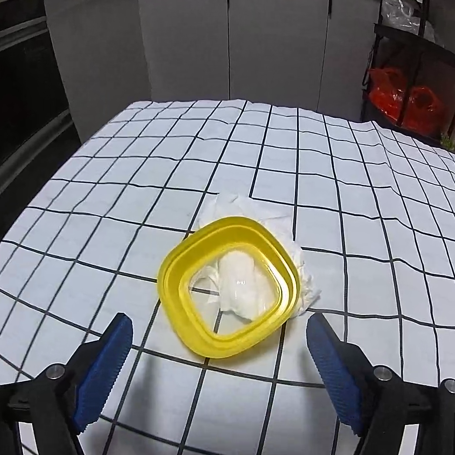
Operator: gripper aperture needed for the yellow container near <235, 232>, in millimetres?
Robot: 76
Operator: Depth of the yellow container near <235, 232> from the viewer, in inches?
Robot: 6.3
